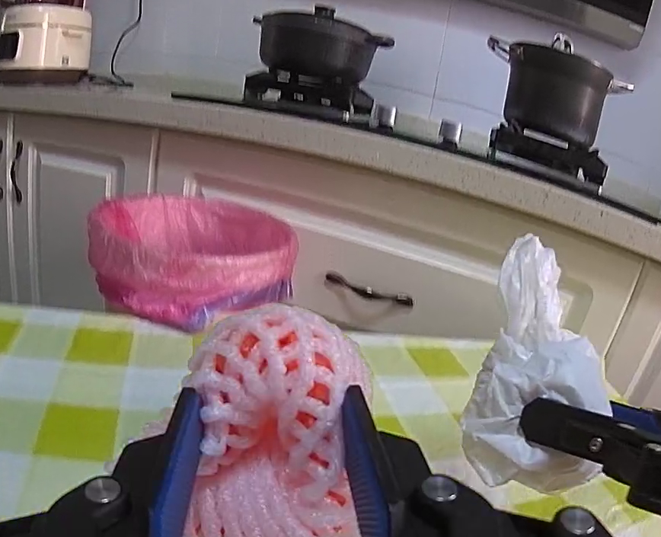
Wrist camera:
distance from camera to pixel (158, 395) (m) = 0.344
line length the bag near (534, 395) to the rice cooker near (43, 44) (m) = 1.288
the bag near (534, 395) z distance from camera (m) = 0.189
depth of the rice cooker near (43, 44) (m) = 0.949
closest between the pink liner near (191, 257) and pixel (296, 168) = pink liner near (191, 257)
pixel (528, 407)/pixel (284, 526) farther from lens = pixel (528, 407)
pixel (399, 417) z distance from camera (m) = 0.388
depth reading for pixel (610, 269) (m) = 0.557
